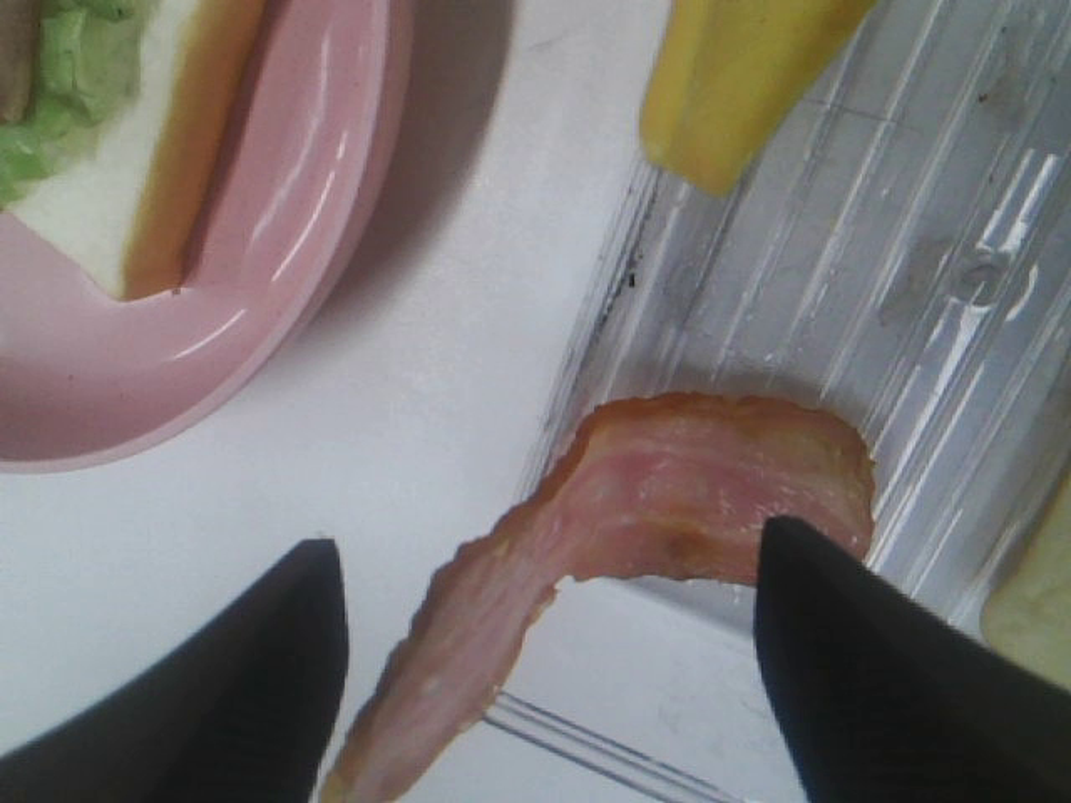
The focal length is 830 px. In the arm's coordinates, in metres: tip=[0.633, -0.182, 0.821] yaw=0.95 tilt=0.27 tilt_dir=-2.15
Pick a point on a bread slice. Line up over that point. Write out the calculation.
Bread slice: at (121, 209)
Where the gripper would land: (588, 463)
Offset right in the image ~ -0.102 m
Offset up in the image ~ 0.039 m
Image right, in the arm's axes = (cos(yaw), sin(yaw)) = (cos(0.95), sin(0.95)) = (0.582, 0.813)
Image up, in the arm's axes = (-sin(yaw), cos(yaw)) = (-0.813, 0.582)
Move = offset right * image right + offset up * image up = -0.102 * (0.582, 0.813) + 0.039 * (-0.813, 0.582) = (-0.091, -0.060) m
Target = tip + move = (0.633, -0.182) + (-0.091, -0.060) = (0.542, -0.242) m
Distance to move = sqrt((-0.091)**2 + (-0.060)**2) = 0.109 m
Lined up before the move (within 0.02 m)? 0.109 >= 0.02, so no
